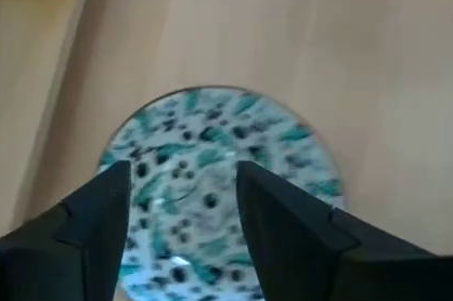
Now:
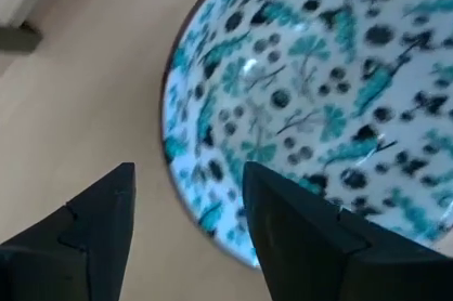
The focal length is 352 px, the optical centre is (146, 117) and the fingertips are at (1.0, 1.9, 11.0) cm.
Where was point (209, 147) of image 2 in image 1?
[169, 258]
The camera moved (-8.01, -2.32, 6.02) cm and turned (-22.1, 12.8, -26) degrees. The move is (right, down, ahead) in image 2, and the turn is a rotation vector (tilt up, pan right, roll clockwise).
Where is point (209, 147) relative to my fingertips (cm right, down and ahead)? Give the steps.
Match in image 1: (169, 258)
Lens distortion: small
With the camera's turn undone = (169, 258) rotated by (22.1, -12.8, 26) degrees = (61, 99)
Disparity in x = 61 − 209 = -148 px
Pixels from centre = 61 − 146 = -85 px
Depth = (focal length × move right − pixels from centre × move ahead) ÷ disparity = (352 × (-8.01) − (-85) × 6.02) ÷ (-148) = (-2819.52 − (-511.7)) ÷ (-148) = -2307.82 ÷ (-148) = 15.6 cm
Right of the camera = (x − centre x) × depth ÷ focal length = (209 − 146) × 15.6 ÷ 352 = 2.8 cm
Down from the camera = (y − centre y) × depth ÷ focal length = (147 − 117) × 15.6 ÷ 352 = 1.3 cm
From the fingertips = (right, down, depth) − fingertips = (2.8, 1.3, 15.6) − (1.0, 1.9, 11.0) = (1.8, -0.6, 4.6) cm
Between the fingers? no
